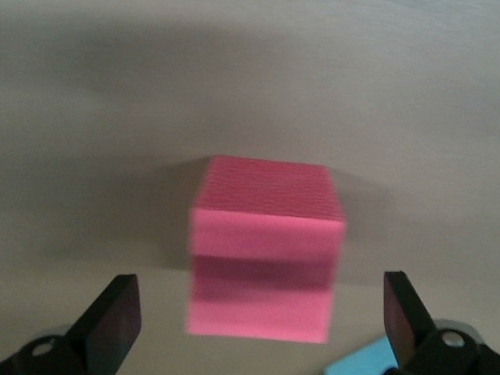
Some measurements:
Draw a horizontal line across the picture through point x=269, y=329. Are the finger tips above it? Yes.
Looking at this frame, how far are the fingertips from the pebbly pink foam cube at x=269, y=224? About 0.9 inches.
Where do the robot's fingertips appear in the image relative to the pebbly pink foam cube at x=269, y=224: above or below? Below.
